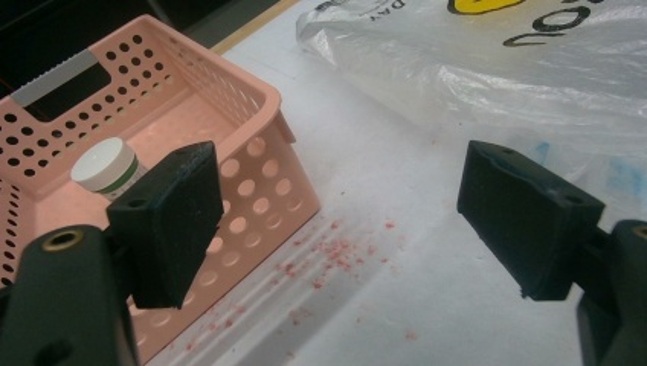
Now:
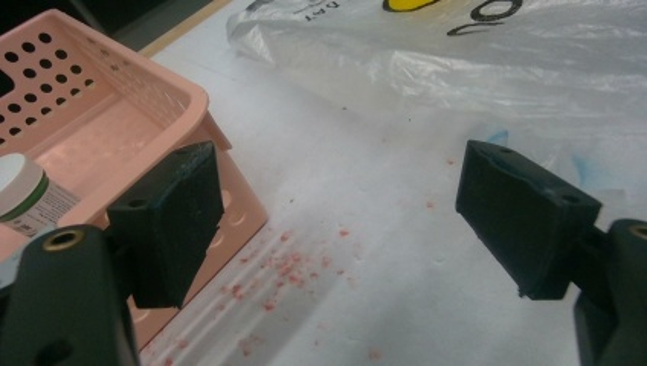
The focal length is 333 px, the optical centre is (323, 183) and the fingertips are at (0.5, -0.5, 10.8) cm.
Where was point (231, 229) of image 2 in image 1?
[288, 214]
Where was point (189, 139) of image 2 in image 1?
[263, 133]
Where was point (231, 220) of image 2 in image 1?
[288, 206]
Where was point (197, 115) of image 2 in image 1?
[271, 112]
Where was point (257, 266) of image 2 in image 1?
[308, 248]
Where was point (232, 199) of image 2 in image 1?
[292, 187]
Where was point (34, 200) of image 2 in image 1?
[127, 177]
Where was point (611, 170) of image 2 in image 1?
out of view
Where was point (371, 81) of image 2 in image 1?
[419, 93]
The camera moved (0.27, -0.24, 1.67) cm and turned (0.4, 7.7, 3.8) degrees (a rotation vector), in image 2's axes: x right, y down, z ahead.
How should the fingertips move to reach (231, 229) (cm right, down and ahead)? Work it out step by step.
Same point in image 1: (288, 214)
Lens distortion: small
Without the rotation = (288, 214) rotated by (-0.4, -7.7, -3.8) degrees = (244, 221)
Disparity in x = 244 - 231 = 13 px
Pixels from centre = 244 - 323 = -79 px
Depth = (focal length * move right - pixels from centre * move ahead) / disparity = (333 * 0.27 - (-79) * 1.67) / 13 = (89.91 - (-131.93)) / 13 = 221.84 / 13 = 17.1 cm
Right of the camera = (x - centre x) * depth / focal length = (231 - 323) * 17.1 / 333 = -4.7 cm
Down from the camera = (y - centre y) * depth / focal length = (229 - 183) * 17.1 / 333 = 2.4 cm
From the fingertips = (right, down, depth) - fingertips = (-4.7, 2.4, 17.1) - (0.5, -0.5, 10.8) = (-5.2, 2.9, 6.3) cm
If I closed now, would that point be between the fingertips? no
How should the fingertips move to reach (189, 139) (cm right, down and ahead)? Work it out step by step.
Same point in image 1: (263, 133)
Lens distortion: small
Without the rotation = (263, 133) rotated by (-0.4, -7.7, -3.8) degrees = (212, 139)
Disparity in x = 212 - 189 = 23 px
Pixels from centre = 212 - 323 = -111 px
Depth = (focal length * move right - pixels from centre * move ahead) / disparity = (333 * 0.27 - (-111) * 1.67) / 23 = (89.91 - (-185.37)) / 23 = 275.28 / 23 = 12.0 cm
Right of the camera = (x - centre x) * depth / focal length = (189 - 323) * 12.0 / 333 = -4.8 cm
Down from the camera = (y - centre y) * depth / focal length = (139 - 183) * 12.0 / 333 = -1.6 cm
From the fingertips = (right, down, depth) - fingertips = (-4.8, -1.6, 12.0) - (0.5, -0.5, 10.8) = (-5.3, -1.1, 1.2) cm
If I closed now, would that point be between the fingertips? no
